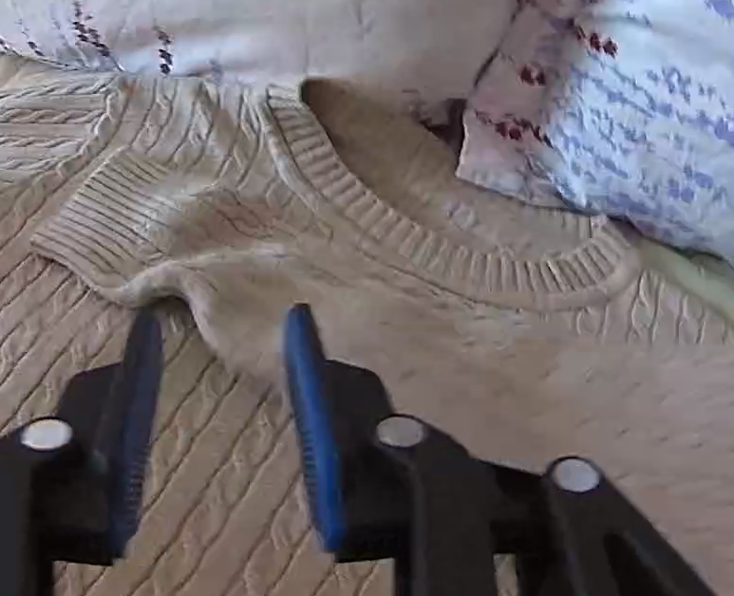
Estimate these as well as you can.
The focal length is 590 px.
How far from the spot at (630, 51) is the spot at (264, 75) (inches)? It comes to 7.6 inches.
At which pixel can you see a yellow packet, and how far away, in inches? The camera can't see the yellow packet from here.
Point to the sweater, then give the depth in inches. (228, 512), 7.7 inches
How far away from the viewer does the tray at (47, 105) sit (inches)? I can't find the tray in this picture.
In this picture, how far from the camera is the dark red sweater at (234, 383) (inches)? I can't see the dark red sweater here.
